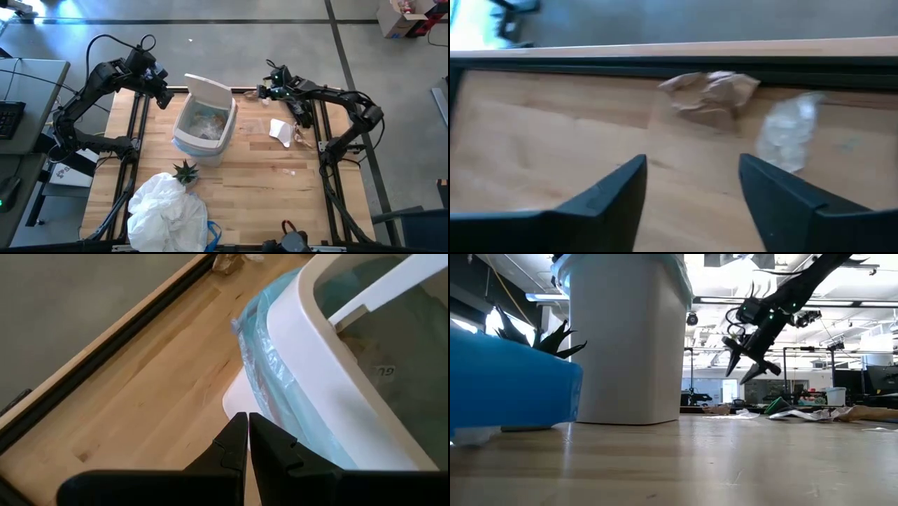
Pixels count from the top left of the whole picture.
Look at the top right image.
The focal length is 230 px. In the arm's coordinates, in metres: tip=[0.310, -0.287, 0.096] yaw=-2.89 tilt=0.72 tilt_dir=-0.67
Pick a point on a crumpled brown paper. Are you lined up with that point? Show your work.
Crumpled brown paper: at (711, 94)
Spot straight below the gripper: (740, 167)
Offset right in the image ≈ -0.016 m
Offset up in the image ≈ 0.061 m
Image right, in the arm's axes = (cos(yaw), sin(yaw)) = (cos(-2.89), sin(-2.89)) = (-0.969, -0.249)
Image up, in the arm's axes = (-sin(yaw), cos(yaw)) = (0.249, -0.969)
Move = offset right * image right + offset up * image up = -0.016 * (-0.969, -0.249) + 0.061 * (0.249, -0.969) = (0.031, -0.055) m
Goal = tip + move = (0.310, -0.287) + (0.031, -0.055) = (0.341, -0.342) m
Length of the move = sqrt(0.031^2 + (-0.055)^2) = 0.063 m
Lined up (within 0.02 m)? 0.063 >= 0.02, so no
